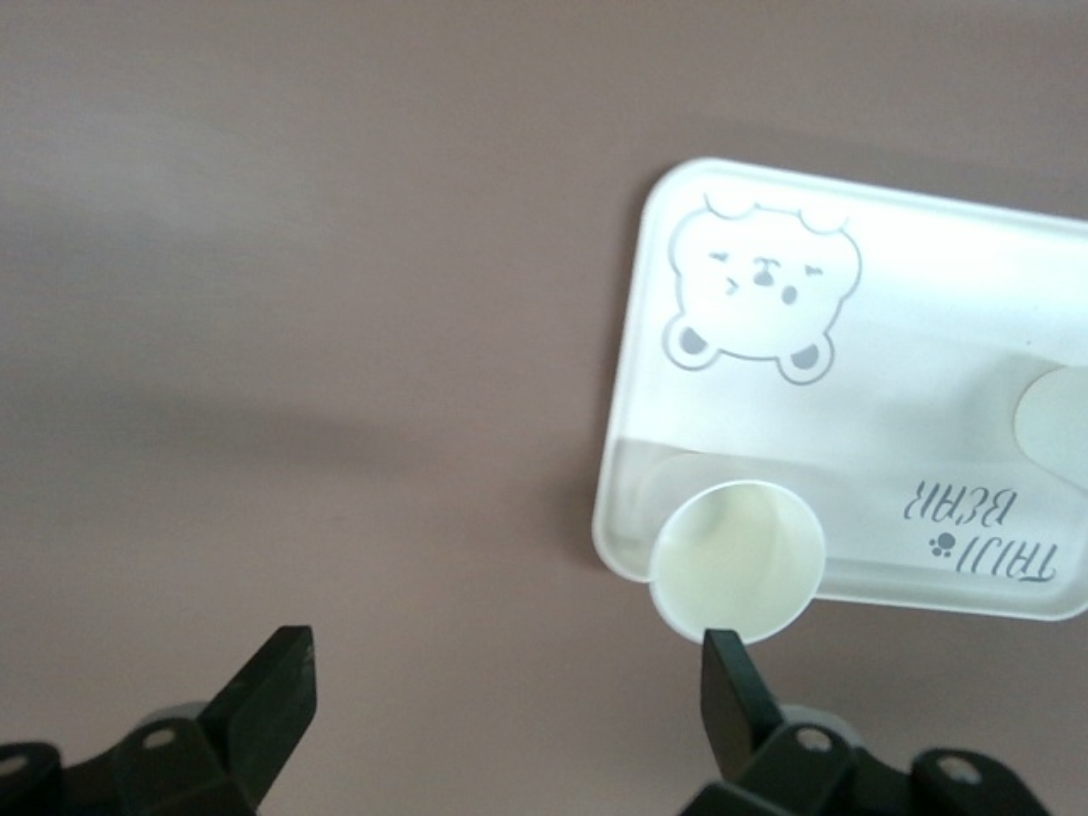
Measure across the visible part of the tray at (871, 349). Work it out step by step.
True span ~ 22.5 cm
Edge pixels: (837, 599), (875, 188)
Span in pixels = sqrt((875 - 837)**2 + (599 - 188)**2) = 413 px
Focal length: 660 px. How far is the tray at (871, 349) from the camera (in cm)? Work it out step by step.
Distance = focal length * true span / span in pixels = 660 * 22.5 / 413 = 36.0 cm
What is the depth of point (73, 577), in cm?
34.6
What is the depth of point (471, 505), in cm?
35.5
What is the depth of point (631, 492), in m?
0.357
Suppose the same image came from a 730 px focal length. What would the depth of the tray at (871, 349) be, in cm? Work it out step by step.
Distance = focal length * true span / span in pixels = 730 * 22.5 / 413 = 39.8 cm
